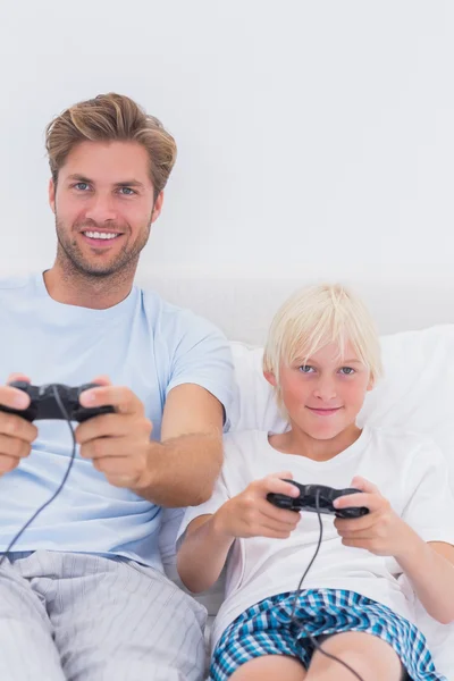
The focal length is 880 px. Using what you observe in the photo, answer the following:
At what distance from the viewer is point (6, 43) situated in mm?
1897

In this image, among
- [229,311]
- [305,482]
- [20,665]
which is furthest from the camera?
[229,311]

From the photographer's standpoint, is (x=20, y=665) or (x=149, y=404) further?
(x=149, y=404)

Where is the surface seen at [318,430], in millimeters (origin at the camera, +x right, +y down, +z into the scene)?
(147, 146, 1418)

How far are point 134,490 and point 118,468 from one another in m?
0.22

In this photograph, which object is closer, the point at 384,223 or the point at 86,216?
the point at 86,216

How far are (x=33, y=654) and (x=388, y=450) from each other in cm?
65

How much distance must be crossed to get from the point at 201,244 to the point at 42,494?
2.59 ft

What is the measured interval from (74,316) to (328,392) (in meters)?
0.48

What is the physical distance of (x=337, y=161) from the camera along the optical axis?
6.47 ft

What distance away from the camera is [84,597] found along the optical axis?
1272mm

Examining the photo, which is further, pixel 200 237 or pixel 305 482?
pixel 200 237

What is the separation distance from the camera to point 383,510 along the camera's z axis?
45.9 inches

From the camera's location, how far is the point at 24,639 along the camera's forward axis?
111 cm

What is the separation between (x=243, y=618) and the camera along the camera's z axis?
49.0 inches

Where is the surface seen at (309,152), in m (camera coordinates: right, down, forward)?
(0.18, -0.42, 1.97)

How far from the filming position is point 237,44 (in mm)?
1918

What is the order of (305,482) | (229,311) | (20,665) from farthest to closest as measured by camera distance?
1. (229,311)
2. (305,482)
3. (20,665)

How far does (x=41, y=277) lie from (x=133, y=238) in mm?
187

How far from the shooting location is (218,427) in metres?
1.46

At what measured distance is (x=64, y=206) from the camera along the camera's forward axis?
1615 mm

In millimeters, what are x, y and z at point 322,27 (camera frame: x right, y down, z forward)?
(210, -685, 1925)

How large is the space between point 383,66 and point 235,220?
47 centimetres
